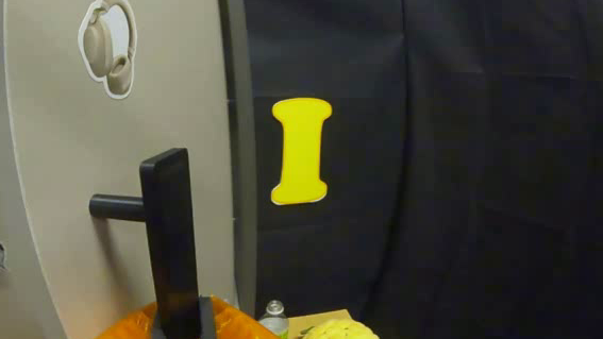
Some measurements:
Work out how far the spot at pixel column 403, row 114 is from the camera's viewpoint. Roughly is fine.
98 cm
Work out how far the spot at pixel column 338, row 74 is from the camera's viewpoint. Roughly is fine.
87 cm
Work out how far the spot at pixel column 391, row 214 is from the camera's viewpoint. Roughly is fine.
104 cm
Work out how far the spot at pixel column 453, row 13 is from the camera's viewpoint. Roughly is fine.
80 cm
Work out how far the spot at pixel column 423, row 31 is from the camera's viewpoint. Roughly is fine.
89 cm
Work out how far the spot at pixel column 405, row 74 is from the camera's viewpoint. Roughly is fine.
96 cm
